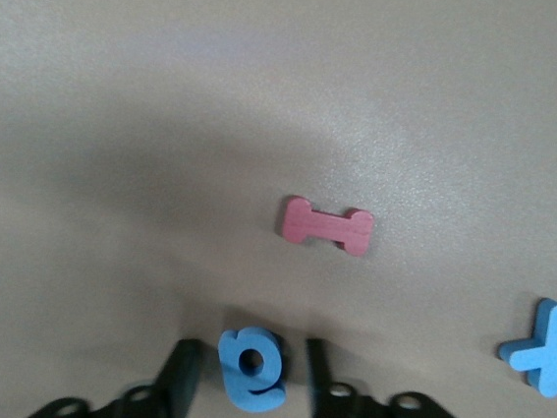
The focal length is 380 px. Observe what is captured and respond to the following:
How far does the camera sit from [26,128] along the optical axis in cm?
14.1

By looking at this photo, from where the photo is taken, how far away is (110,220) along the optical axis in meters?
0.146

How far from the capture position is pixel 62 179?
14.4 centimetres

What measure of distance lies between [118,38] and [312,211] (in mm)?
95

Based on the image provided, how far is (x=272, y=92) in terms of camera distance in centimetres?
14.1

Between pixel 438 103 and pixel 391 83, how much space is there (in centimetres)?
1.9

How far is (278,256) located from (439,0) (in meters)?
0.111

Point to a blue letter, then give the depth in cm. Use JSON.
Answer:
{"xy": [251, 368], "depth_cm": 15.2}

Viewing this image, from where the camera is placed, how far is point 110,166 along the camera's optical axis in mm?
143

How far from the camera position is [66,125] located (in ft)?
0.464

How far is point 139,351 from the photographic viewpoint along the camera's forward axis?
0.497 feet

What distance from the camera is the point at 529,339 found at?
0.152 meters

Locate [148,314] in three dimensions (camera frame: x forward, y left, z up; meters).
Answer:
(0.150, 0.052, -0.042)

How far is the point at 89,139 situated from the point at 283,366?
11.7 cm

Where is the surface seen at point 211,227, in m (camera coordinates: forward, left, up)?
(0.146, 0.026, -0.007)
